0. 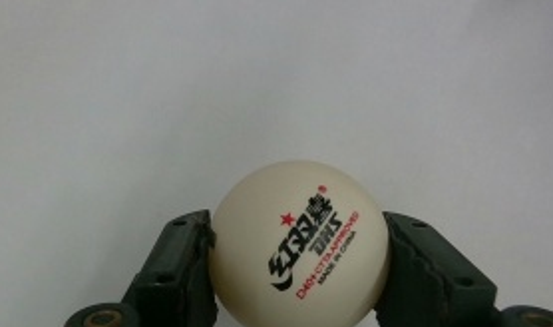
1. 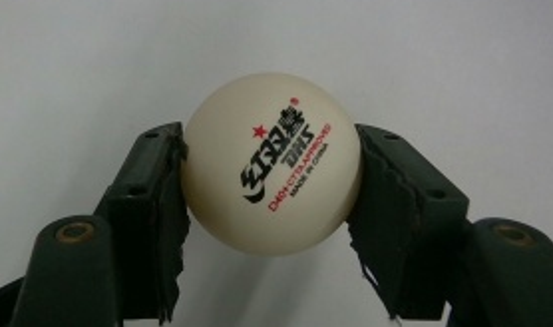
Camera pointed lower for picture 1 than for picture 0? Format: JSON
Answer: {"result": "yes"}
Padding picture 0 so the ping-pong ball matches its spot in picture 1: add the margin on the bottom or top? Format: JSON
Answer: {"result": "bottom"}
